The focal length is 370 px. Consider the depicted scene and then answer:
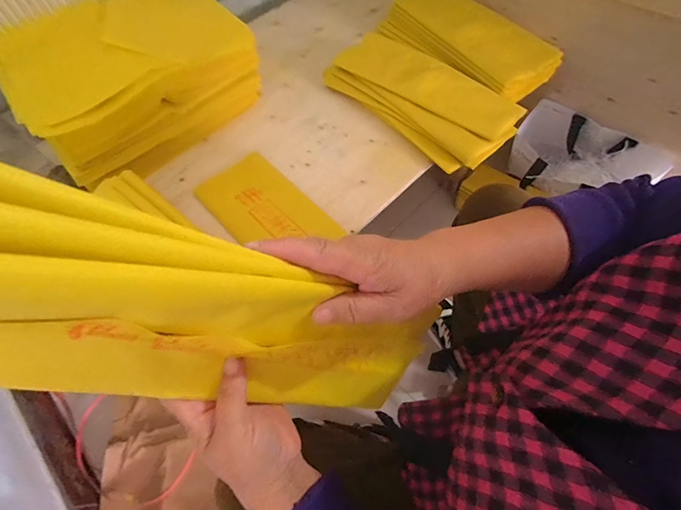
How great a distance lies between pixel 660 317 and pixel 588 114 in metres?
0.887

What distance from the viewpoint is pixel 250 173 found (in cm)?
65.1

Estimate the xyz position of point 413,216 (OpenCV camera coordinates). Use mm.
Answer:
(214, -111, 1072)

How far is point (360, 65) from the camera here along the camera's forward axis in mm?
717

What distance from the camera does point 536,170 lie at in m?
0.935

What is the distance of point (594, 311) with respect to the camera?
0.246m

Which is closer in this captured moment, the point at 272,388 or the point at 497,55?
the point at 272,388

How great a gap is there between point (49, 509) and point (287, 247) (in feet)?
2.561

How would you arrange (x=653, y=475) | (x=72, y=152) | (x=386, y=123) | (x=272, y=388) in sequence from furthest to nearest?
1. (x=386, y=123)
2. (x=72, y=152)
3. (x=272, y=388)
4. (x=653, y=475)

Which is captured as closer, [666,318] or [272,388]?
[666,318]

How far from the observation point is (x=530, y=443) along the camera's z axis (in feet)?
0.696

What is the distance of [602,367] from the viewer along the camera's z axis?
0.224 metres

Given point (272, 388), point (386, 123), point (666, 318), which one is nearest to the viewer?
point (666, 318)

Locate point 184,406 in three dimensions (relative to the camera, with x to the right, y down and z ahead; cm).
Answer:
(-11.0, 10.6, 25.7)

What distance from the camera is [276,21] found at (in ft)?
3.002

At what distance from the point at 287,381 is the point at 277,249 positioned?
0.139 m

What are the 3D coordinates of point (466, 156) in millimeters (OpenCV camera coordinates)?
(210, -164, 611)

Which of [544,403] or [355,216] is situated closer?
[544,403]

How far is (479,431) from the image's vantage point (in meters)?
0.253

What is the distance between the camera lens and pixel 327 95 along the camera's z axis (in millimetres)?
749

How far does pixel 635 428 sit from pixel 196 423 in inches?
10.45

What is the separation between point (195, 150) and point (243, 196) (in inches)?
6.49

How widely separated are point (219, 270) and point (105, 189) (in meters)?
0.467
